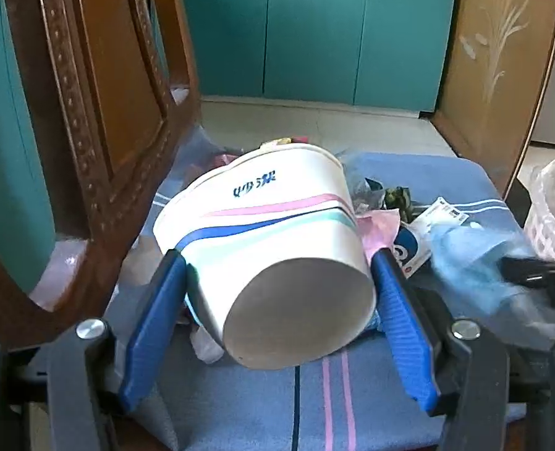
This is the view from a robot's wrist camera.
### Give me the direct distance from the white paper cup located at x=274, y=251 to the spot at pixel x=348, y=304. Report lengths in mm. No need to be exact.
Around 30 millimetres

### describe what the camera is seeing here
A gripper with blue-padded fingers is around a white paper cup with coloured stripes, above a pile of wrappers and plastic litter on a blue cloth surface with carved wood to the left.

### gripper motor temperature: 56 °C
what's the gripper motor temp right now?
56 °C

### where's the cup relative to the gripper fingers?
The cup is between the two gripper fingers.

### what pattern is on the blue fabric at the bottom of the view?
pink and dark stripes

